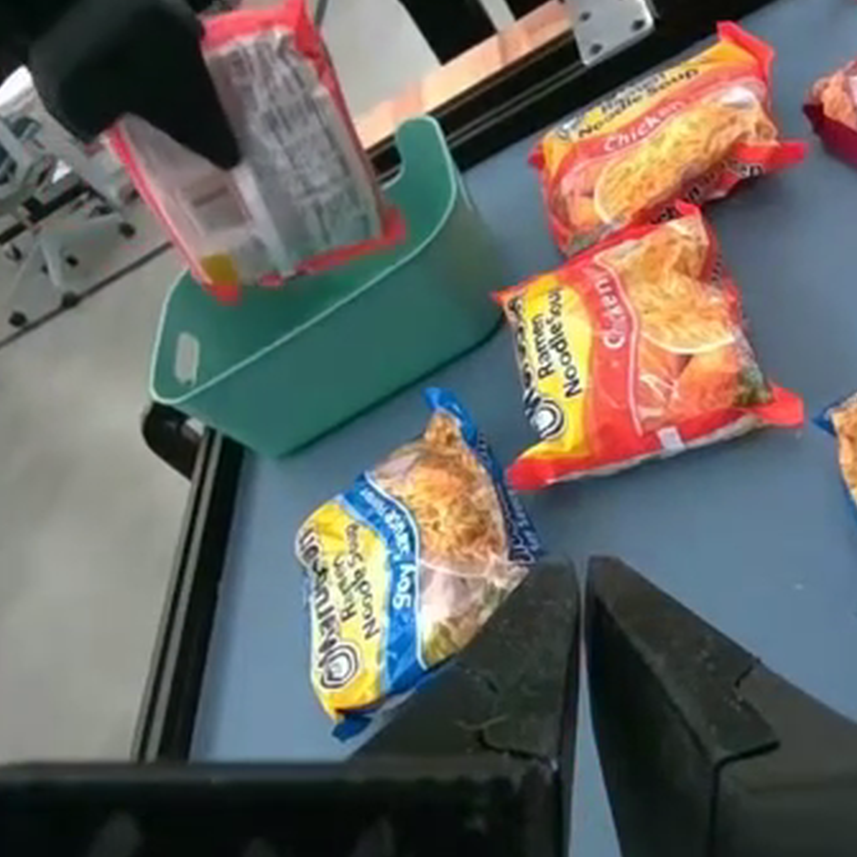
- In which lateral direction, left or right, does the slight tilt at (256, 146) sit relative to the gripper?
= left
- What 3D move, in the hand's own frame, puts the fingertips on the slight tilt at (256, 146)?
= left 0.128 m / up 0.056 m / forward 0.313 m
